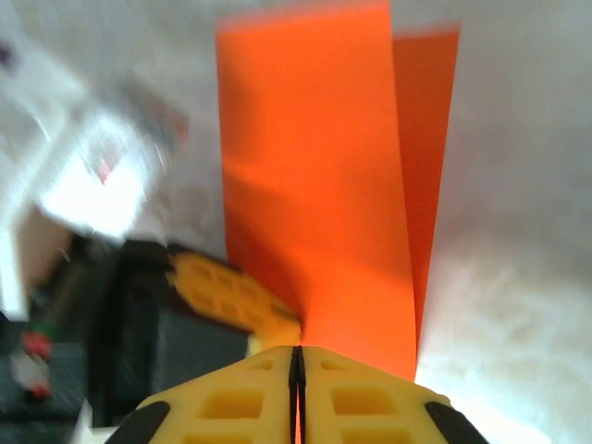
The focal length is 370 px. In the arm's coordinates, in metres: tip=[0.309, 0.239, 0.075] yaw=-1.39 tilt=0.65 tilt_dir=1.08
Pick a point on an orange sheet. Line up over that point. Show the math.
Orange sheet: at (315, 199)
Spot straight below the gripper: (381, 302)
Offset right in the image: about -0.029 m
Offset up in the image: about 0.043 m
Image right, in the arm's axes = (cos(yaw), sin(yaw)) = (cos(-1.39), sin(-1.39)) = (0.180, -0.984)
Image up, in the arm's axes = (-sin(yaw), cos(yaw)) = (0.984, 0.180)
Move = offset right * image right + offset up * image up = -0.029 * (0.180, -0.984) + 0.043 * (0.984, 0.180) = (0.037, 0.036) m
Goal = tip + move = (0.309, 0.239) + (0.037, 0.036) = (0.346, 0.275) m
Length of the move = sqrt(0.037^2 + 0.036^2) = 0.052 m
Lined up before the move (within 0.02 m)? 0.052 >= 0.02, so no
